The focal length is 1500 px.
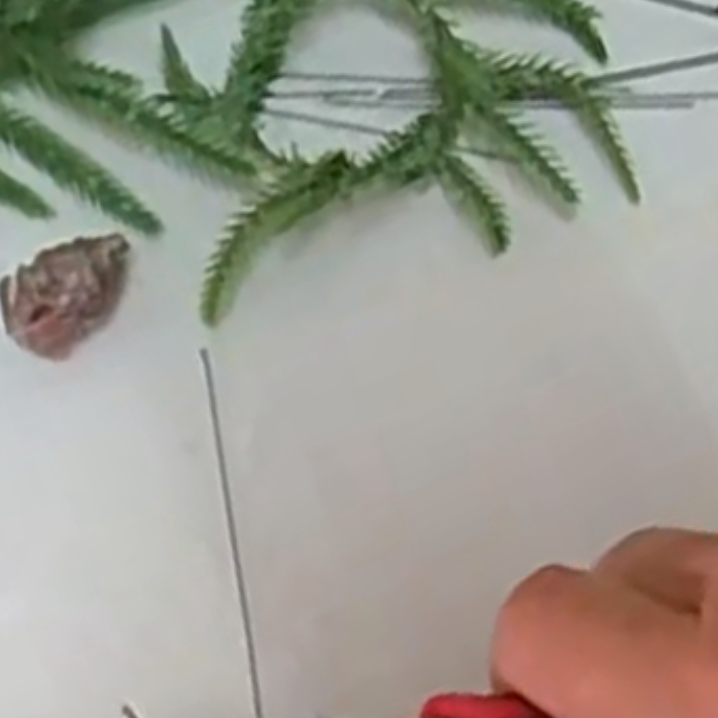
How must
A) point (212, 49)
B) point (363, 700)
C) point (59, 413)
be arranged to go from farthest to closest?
point (212, 49) → point (59, 413) → point (363, 700)

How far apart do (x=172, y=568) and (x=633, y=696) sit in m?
0.166

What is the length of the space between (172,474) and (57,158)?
0.094 meters

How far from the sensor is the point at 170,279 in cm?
38.5

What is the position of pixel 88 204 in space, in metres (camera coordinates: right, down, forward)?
(-0.070, -0.040, 0.393)

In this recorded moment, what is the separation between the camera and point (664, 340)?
1.238 feet

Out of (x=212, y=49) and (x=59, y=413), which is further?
(x=212, y=49)

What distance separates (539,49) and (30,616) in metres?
0.200

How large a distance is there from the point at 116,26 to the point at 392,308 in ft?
0.370

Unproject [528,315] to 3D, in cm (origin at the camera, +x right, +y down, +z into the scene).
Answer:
(4.3, -1.1, 38.0)

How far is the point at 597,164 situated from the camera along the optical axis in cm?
40.0

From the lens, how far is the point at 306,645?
34.2 centimetres

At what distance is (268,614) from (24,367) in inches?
3.51

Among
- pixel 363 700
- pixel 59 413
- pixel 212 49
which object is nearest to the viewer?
pixel 363 700

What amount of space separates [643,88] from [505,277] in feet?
0.238

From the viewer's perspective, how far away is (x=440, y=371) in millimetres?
373

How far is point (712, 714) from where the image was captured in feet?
0.647

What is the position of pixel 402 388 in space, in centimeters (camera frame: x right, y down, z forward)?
(1.1, 0.7, 37.1)

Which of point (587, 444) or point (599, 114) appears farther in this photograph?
point (599, 114)

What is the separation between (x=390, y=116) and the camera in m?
0.405

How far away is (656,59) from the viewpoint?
417mm

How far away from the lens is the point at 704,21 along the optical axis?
0.422 meters

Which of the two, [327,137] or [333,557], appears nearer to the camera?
[333,557]
